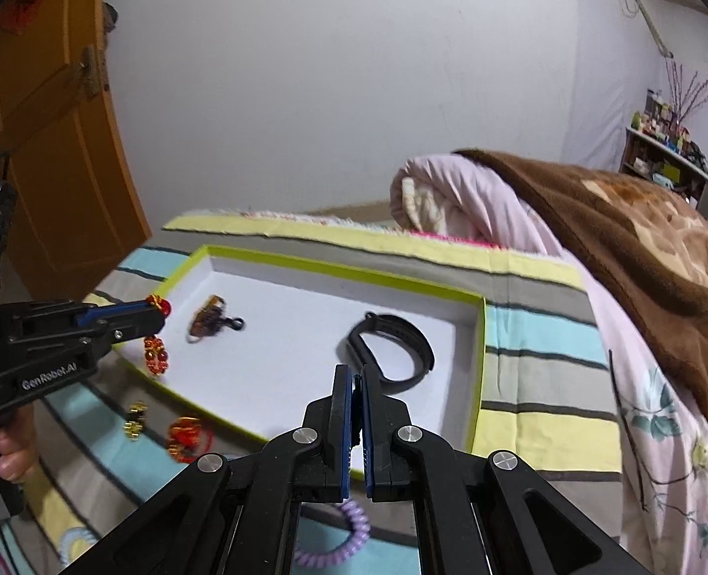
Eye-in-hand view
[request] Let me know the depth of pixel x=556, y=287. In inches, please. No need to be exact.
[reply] 11 in.
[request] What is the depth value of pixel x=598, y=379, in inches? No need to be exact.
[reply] 7 in.
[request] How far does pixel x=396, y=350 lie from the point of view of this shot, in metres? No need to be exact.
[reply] 0.22 m.
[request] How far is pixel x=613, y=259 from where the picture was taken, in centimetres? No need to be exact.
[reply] 37 cm.
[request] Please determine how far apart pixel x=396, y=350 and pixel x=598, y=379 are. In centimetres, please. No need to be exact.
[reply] 18 cm.
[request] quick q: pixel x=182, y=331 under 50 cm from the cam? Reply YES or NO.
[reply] YES.
